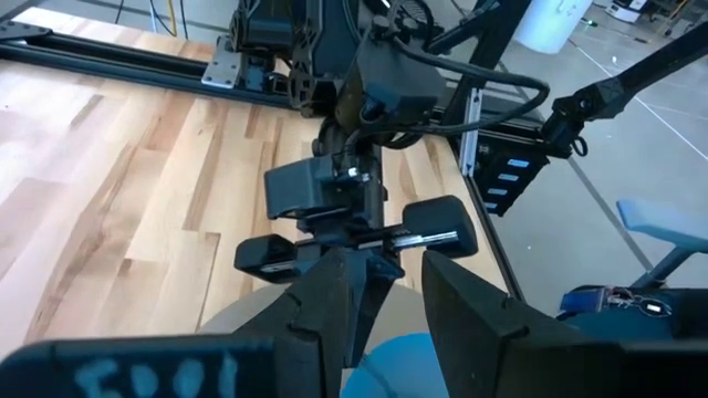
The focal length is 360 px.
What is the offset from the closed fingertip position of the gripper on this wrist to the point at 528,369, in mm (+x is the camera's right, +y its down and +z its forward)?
(16, 6, -56)

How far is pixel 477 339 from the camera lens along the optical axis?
0.228 feet

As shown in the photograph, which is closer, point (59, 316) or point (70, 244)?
point (59, 316)

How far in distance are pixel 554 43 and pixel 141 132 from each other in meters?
4.189

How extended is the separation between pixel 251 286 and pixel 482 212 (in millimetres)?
364

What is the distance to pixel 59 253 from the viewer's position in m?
0.349

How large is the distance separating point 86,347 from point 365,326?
22.8 centimetres

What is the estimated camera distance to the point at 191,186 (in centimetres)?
44.9

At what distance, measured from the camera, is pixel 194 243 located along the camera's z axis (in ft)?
1.294

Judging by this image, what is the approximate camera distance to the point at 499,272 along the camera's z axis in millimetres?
481

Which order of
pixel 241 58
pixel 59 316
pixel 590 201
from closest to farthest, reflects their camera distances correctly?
pixel 59 316
pixel 241 58
pixel 590 201

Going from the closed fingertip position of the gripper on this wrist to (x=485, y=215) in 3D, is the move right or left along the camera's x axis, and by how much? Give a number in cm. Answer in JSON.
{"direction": "right", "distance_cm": 18.8}

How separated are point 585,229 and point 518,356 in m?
2.273

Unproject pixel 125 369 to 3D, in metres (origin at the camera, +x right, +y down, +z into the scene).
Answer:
(-0.023, 0.017, 0.036)

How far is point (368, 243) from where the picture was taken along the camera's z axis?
0.256m

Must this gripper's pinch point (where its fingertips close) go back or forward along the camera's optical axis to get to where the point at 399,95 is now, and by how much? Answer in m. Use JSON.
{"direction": "forward", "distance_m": 0.121}

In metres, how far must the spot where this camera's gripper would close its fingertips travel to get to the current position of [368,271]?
0.142

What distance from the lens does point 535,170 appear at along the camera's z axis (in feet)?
2.444

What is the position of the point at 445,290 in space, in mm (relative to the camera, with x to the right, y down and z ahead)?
(21, 21, 85)

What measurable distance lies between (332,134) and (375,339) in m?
0.217

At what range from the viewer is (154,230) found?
1.289ft

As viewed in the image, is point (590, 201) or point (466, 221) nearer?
point (466, 221)

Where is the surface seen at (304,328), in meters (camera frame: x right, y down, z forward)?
(-0.009, 0.022, 0.061)

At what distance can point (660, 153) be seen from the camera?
2.915m

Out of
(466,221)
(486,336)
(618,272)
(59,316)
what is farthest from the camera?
(618,272)

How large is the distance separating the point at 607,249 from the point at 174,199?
214.8 centimetres

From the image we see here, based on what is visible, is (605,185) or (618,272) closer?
(618,272)
